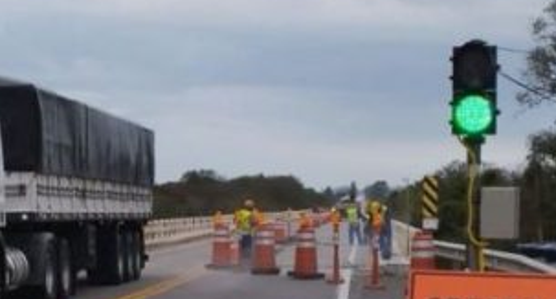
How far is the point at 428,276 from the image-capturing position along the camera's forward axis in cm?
898

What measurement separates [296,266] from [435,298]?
22312 mm

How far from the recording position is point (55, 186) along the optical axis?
73.0 feet

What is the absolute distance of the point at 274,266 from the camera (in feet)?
108

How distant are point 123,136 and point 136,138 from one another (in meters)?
1.64

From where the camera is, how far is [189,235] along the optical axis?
199 ft

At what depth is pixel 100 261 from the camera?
27.7 meters

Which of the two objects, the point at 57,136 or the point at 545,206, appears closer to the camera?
the point at 57,136

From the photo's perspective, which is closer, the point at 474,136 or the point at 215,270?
the point at 474,136

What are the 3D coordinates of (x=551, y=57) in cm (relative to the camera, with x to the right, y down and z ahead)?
(1286, -432, 6708)

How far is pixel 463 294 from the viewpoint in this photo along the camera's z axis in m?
8.90

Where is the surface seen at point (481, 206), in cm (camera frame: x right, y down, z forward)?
(191, 54, 1331)

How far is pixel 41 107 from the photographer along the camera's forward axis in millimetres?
21353

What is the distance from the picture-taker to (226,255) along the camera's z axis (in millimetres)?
36536

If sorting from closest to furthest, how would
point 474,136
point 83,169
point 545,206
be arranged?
point 474,136, point 83,169, point 545,206

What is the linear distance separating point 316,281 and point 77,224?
6.97m

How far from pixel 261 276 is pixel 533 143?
37170mm

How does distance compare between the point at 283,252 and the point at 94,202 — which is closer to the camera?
the point at 94,202

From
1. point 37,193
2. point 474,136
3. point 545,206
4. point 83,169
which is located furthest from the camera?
point 545,206

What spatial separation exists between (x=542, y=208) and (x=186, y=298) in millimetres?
36835

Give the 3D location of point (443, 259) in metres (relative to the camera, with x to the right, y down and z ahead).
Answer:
(4.25, 2.84, 36.45)

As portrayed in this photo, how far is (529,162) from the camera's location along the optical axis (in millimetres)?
64243

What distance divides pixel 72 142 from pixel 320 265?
51.7 feet
